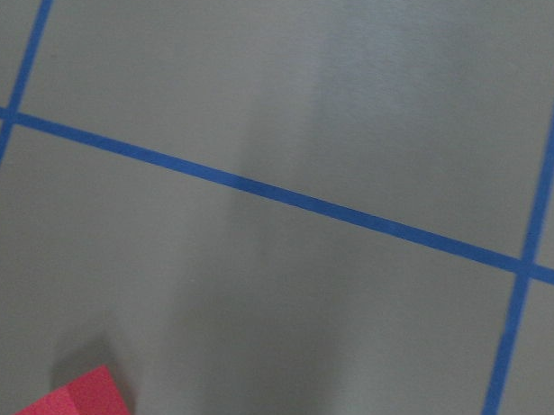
Input: Give the depth of the spot at (226, 352) relative to the camera.
Output: From the look of it, the spot at (226, 352) is 310 millimetres from the camera.
Input: Give the depth of the spot at (70, 237) relative to the camera.
Output: From the look of it, the spot at (70, 237) is 324 millimetres from the camera.
Input: Give the depth of the spot at (71, 308) relative to the camera.
Output: From the look of it, the spot at (71, 308) is 321 millimetres from the camera.
Input: Give the depth of the spot at (104, 103) relative to the camera.
Output: From the look of it, the spot at (104, 103) is 328 millimetres from the camera.
Input: Give the depth of the spot at (46, 219) relative to the camera.
Output: From the look of it, the spot at (46, 219) is 327 millimetres from the camera.
Input: Give the depth of the spot at (313, 40) relative to the camera.
Output: From the look of it, the spot at (313, 40) is 317 millimetres from the camera.
